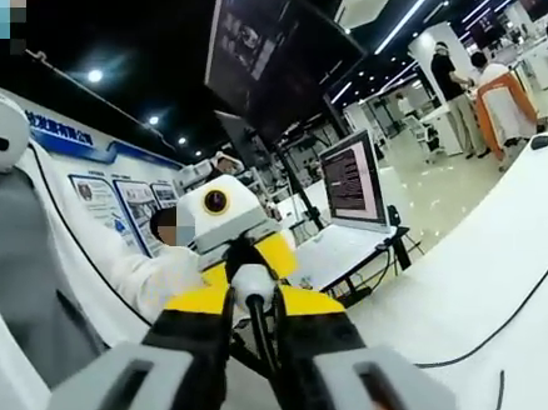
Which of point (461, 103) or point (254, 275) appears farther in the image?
point (461, 103)

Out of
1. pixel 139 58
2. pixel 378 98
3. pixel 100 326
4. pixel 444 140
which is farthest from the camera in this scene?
pixel 378 98

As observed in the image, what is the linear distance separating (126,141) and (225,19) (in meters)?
3.469

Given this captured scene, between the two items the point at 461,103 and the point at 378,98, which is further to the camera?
the point at 378,98

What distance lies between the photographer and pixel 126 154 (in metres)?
3.151

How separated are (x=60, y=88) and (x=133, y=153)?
4.814 feet

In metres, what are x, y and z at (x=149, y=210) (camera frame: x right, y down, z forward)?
(-1.543, 0.103, 3.034)

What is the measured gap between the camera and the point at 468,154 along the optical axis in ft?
9.742

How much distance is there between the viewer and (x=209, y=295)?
97 mm

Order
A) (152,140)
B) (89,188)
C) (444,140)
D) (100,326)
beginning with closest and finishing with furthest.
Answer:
(100,326) → (89,188) → (444,140) → (152,140)

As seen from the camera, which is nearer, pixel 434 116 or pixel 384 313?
pixel 384 313

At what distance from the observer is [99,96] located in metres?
2.538

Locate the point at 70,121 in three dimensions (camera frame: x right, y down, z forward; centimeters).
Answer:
(-227.8, -85.7, 219.7)

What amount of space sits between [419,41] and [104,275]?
667.6 cm

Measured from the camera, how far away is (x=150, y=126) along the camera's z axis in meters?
3.881

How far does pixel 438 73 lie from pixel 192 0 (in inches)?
122.99

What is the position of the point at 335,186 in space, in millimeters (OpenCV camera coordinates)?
(191, -53, 797)

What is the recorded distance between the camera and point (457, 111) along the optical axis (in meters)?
2.783

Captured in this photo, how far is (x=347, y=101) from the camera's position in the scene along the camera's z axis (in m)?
5.279

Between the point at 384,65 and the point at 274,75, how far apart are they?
5.653 m

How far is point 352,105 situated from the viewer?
17.443 ft

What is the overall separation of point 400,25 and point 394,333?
5301 mm

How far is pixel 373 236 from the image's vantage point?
59.8 centimetres
